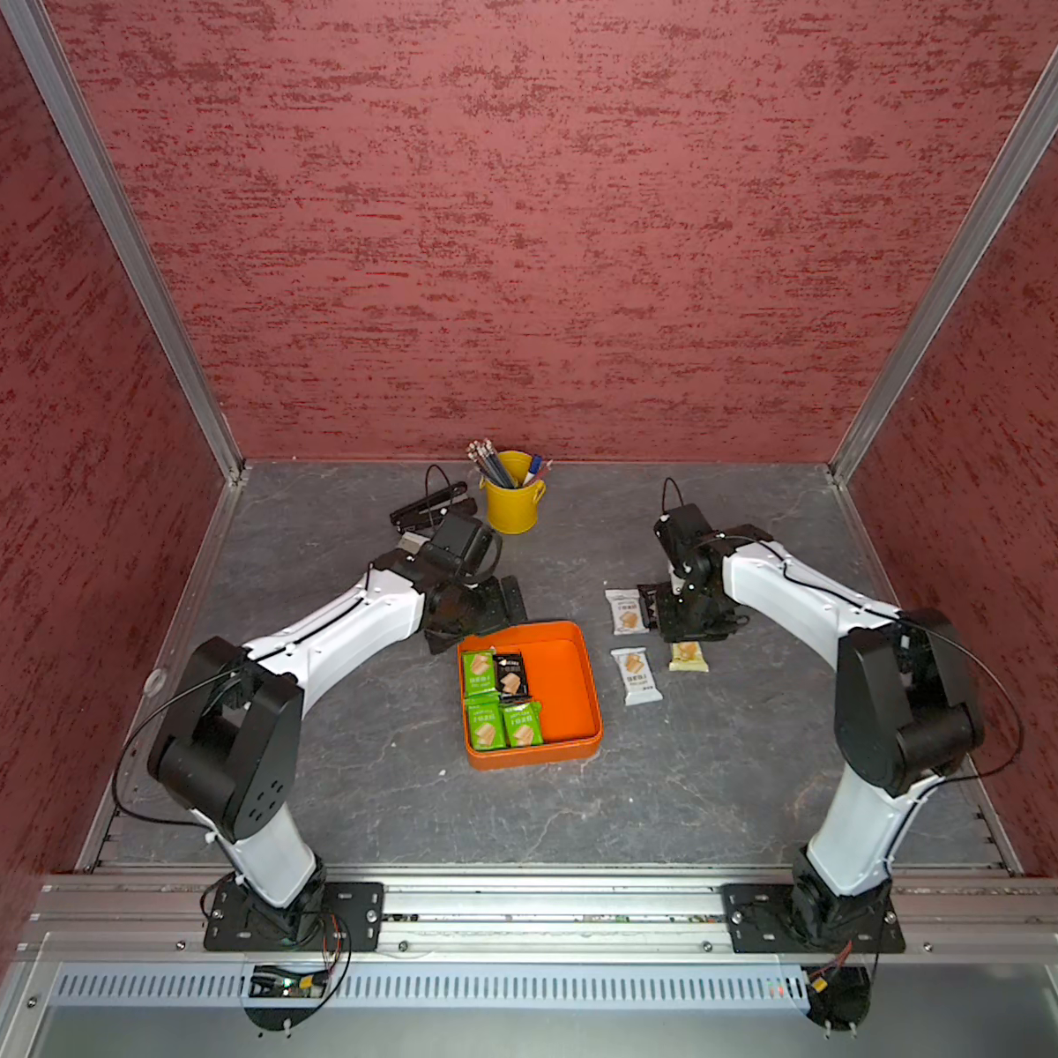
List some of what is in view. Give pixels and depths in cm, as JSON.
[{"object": "white cookie packet front", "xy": [633, 671], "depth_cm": 94.8}, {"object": "pens in cup", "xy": [485, 458], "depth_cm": 101.9}, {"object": "aluminium front rail frame", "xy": [989, 967], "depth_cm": 77.4}, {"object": "black stapler", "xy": [448, 504], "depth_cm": 114.0}, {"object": "yellow pen cup", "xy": [512, 507], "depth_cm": 109.3}]
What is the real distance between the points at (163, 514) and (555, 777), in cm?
74.3
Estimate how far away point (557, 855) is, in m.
0.805
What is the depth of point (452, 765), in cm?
87.5
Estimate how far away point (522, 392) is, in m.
1.141
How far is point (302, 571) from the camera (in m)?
1.070
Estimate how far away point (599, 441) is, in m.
1.233
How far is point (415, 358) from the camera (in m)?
1.085
